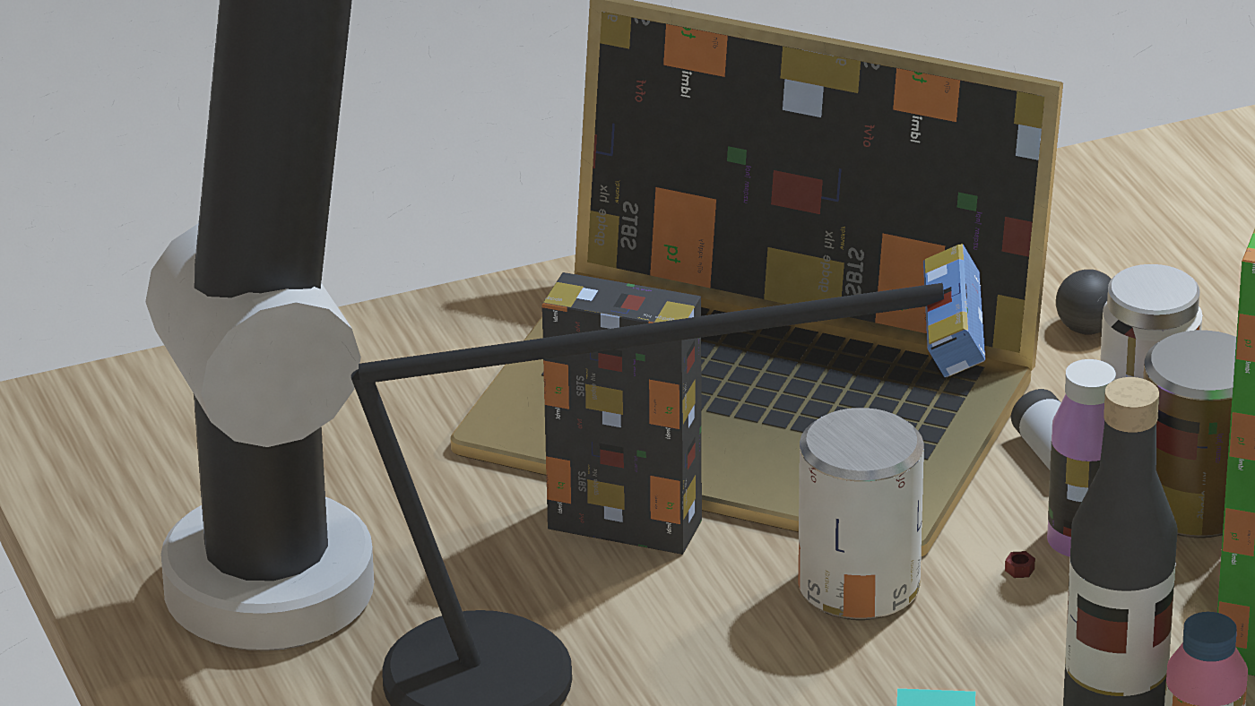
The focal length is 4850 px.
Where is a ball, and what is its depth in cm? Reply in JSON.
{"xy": [1083, 300], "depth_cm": 315.0}
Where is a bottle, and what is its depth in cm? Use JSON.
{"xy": [1121, 563], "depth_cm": 273.9}
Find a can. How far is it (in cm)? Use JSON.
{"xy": [1193, 426], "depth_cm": 293.7}
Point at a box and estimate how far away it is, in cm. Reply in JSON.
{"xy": [623, 418], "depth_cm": 293.6}
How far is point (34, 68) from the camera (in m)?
5.123
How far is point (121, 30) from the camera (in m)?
5.187
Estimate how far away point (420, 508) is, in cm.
279.8
